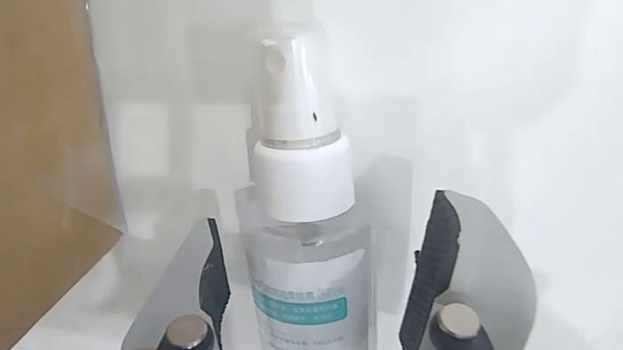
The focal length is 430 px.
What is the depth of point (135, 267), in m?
0.166
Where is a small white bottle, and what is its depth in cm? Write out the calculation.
Pixel: (307, 242)
Endpoints: (247, 263), (371, 240)
Size in pixels = sqrt((371 - 247)^2 + (263 - 240)^2) = 126 px
True size: about 3.3 cm
Distance from the camera = focal length * true size / size in pixels = 430 * 3.3 / 126 = 11.3 cm
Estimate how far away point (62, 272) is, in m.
0.124
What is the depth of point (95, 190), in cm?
13.8
